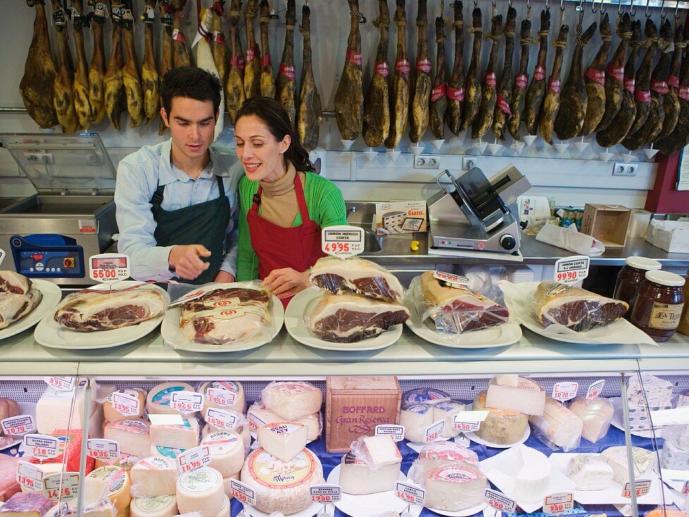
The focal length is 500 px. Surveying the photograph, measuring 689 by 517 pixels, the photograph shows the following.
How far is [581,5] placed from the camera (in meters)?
4.12

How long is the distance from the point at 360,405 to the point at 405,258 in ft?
7.01

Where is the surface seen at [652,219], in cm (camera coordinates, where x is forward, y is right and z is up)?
(454, 281, 36)

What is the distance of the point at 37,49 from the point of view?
3.86 m

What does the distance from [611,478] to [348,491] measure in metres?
0.96

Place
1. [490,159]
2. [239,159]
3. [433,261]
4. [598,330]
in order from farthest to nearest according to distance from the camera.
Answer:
1. [490,159]
2. [433,261]
3. [239,159]
4. [598,330]

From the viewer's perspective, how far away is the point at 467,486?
1.69 meters

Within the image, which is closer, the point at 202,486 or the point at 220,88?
the point at 202,486

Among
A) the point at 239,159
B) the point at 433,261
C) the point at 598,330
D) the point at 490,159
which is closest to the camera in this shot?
the point at 598,330

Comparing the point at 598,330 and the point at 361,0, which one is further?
the point at 361,0

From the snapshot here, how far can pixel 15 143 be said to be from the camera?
139 inches

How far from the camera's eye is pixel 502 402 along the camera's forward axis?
1.82 metres

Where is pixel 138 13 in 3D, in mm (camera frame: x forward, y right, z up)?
(4080, -1693, 2017)

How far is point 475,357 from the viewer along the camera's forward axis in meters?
1.45

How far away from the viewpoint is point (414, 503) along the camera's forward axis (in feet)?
5.70

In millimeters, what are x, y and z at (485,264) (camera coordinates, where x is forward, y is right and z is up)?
(3920, 1111, -50)

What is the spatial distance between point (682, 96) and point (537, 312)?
12.4ft

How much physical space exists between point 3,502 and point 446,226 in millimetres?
3322

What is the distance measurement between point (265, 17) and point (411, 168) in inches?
69.6

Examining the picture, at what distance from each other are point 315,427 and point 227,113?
308 cm

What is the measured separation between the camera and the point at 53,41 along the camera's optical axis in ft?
13.4

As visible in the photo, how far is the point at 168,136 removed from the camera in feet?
14.6

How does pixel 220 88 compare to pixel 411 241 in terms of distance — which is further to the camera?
pixel 411 241
